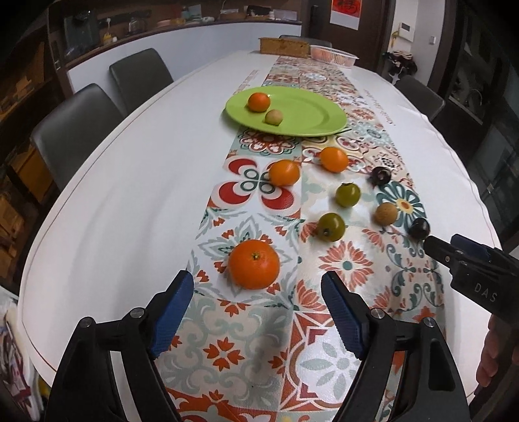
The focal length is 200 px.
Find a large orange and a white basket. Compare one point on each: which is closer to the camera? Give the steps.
Large orange: pixel (253, 261), depth ≈ 14.3 cm
White basket: pixel (325, 55), depth ≈ 69.9 cm
Depths: 14.3 < 69.9
Closer to the camera: large orange
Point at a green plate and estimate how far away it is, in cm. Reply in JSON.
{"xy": [308, 115], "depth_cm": 32.2}
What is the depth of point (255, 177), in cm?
23.4
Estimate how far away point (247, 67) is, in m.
0.568
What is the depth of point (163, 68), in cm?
81.1
